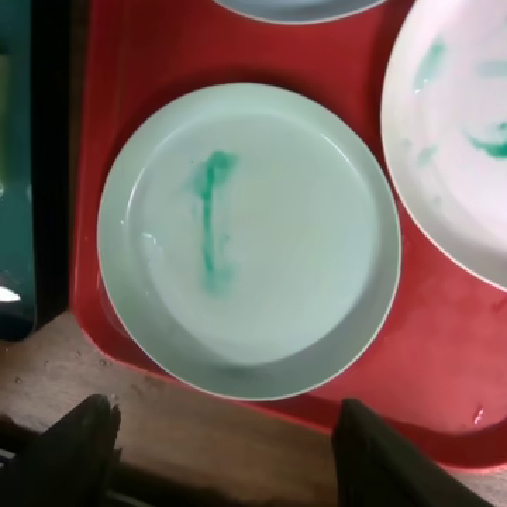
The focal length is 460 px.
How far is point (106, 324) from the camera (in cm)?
33.1
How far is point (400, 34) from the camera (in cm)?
22.4
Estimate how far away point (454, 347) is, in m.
0.254
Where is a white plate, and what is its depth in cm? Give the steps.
Position in the image: (248, 233)
Edge pixels: (249, 85), (249, 399)
Span in the image = 399 - 85 = 314 px
Actual span: about 19.0 cm
Distance = focal length * actual span / span in the image = 460 * 19.0 / 314 = 27.8 cm
